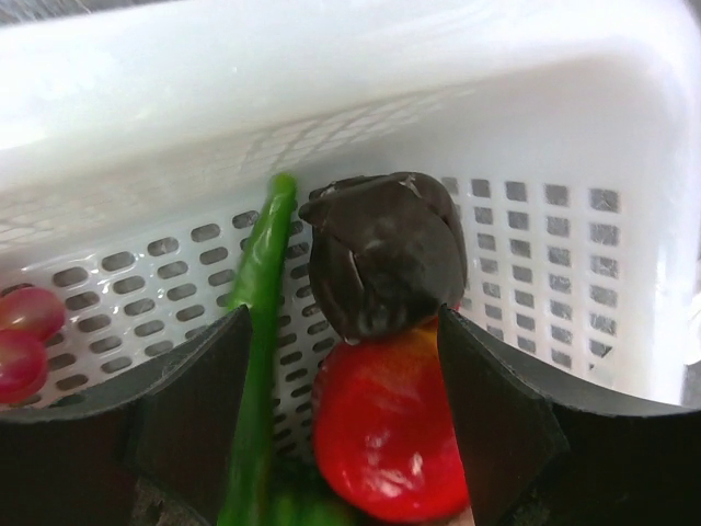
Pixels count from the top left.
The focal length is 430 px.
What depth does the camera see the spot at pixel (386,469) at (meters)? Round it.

Approx. 0.15 m.

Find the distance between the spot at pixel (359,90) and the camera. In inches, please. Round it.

Approx. 3 in.

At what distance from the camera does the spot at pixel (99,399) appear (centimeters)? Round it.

Approx. 8 cm.

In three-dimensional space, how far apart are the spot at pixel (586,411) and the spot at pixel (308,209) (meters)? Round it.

Approx. 0.11 m.

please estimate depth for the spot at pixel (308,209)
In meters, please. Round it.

Approx. 0.15 m.

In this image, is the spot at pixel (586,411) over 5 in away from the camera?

No.

